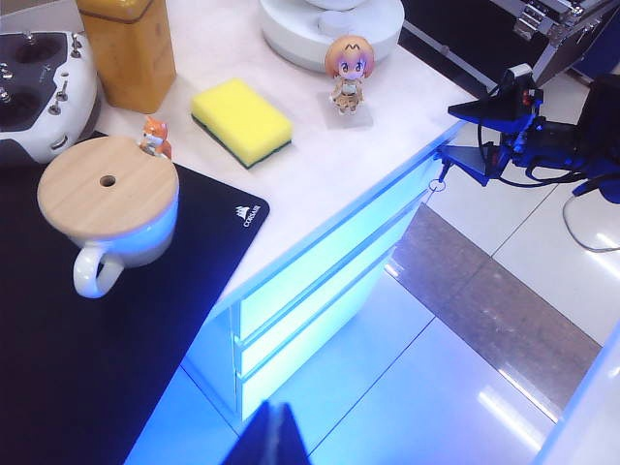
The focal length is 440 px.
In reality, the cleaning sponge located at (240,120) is 7 centimetres wide.
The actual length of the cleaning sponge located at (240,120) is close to 11 centimetres.
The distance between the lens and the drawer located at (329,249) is 55 centimetres.
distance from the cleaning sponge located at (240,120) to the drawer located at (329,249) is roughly 19 centimetres
